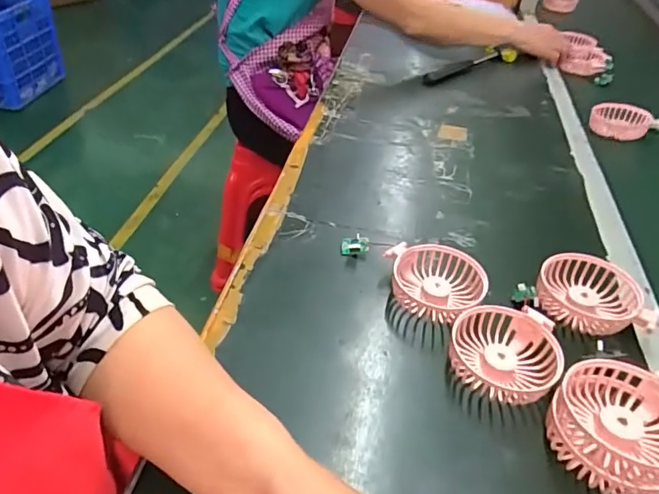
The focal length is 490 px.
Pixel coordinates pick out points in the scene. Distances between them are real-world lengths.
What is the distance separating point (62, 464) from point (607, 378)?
0.395m

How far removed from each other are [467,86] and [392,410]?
0.656 metres

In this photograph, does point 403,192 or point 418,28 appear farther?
point 418,28

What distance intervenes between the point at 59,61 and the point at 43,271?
6.756ft

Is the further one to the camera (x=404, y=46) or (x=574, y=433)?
(x=404, y=46)

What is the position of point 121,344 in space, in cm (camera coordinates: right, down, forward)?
(-13.7, 6.5, 31.5)

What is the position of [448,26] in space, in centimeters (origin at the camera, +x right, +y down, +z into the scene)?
(22.1, -41.6, 94.7)

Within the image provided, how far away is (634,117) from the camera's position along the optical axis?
0.854 metres

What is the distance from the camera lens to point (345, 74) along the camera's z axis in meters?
0.896

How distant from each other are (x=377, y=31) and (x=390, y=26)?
0.159 ft

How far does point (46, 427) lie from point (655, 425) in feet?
1.363

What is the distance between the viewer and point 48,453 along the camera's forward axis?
24.5 cm

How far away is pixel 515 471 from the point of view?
15.06 inches

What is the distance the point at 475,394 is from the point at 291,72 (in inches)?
30.68

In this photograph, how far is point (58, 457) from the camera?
253mm

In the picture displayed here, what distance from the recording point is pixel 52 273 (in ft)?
0.855

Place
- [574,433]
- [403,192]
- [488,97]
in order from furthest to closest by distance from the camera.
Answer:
[488,97] → [403,192] → [574,433]

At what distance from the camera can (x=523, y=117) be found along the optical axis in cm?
83.3

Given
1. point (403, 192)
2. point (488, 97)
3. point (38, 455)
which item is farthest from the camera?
point (488, 97)

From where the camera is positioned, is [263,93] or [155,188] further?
[155,188]

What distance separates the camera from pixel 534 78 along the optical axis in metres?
0.919

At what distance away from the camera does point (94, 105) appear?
2053 mm

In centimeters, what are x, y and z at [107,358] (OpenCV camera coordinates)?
(-14.7, 7.4, 31.4)
